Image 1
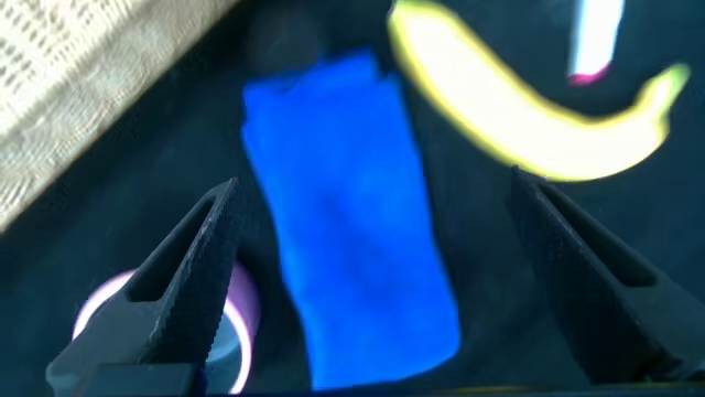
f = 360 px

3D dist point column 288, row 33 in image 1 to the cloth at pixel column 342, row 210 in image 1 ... 111 mm
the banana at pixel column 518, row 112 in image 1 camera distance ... 203 mm
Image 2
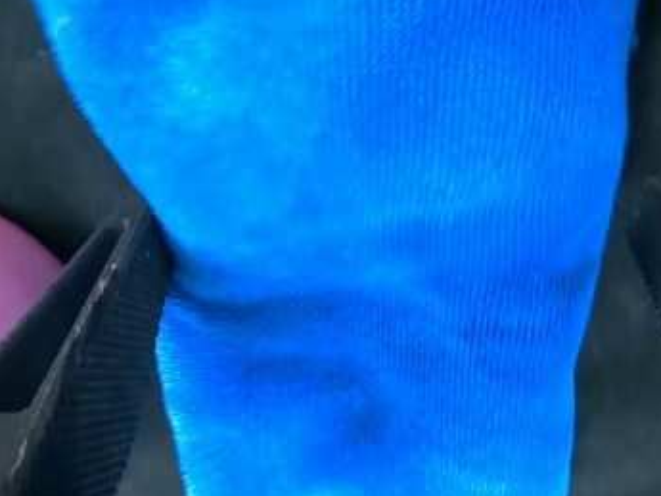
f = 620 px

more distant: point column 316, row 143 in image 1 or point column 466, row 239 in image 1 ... point column 466, row 239 in image 1
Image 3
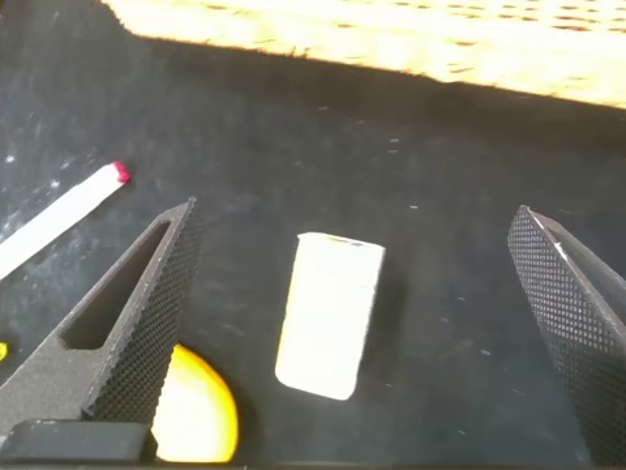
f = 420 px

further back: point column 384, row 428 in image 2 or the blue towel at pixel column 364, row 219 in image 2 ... point column 384, row 428 in image 2
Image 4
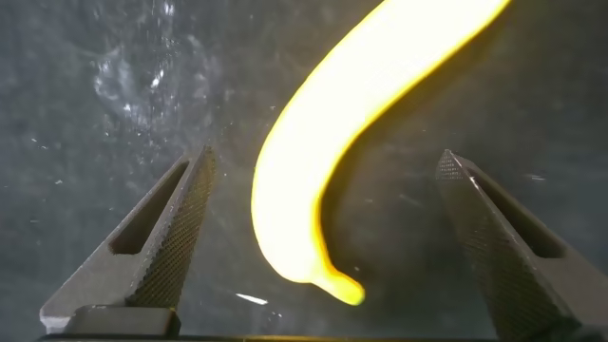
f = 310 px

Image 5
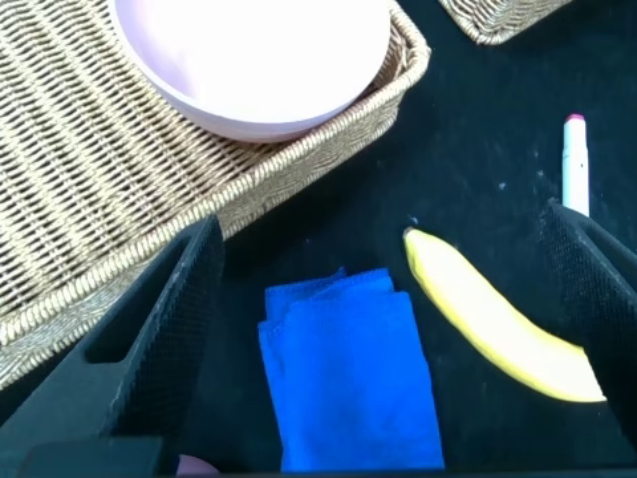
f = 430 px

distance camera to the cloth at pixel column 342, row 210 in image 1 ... 196 mm
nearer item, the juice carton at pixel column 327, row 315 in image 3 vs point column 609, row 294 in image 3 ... point column 609, row 294 in image 3
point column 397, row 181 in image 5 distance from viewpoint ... 305 mm
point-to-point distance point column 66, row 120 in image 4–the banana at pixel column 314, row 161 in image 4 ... 154 mm
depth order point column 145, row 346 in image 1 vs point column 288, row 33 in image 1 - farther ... point column 288, row 33 in image 1
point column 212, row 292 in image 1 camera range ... 93 mm
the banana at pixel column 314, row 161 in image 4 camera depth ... 140 mm
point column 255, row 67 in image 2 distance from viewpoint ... 91 mm
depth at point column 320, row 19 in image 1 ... 212 mm
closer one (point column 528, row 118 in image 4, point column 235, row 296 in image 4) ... point column 528, row 118 in image 4
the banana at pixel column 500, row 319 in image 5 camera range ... 260 mm
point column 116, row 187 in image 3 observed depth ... 276 mm
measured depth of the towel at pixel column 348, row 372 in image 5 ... 232 mm
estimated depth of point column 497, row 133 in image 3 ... 229 mm
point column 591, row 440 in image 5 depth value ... 271 mm
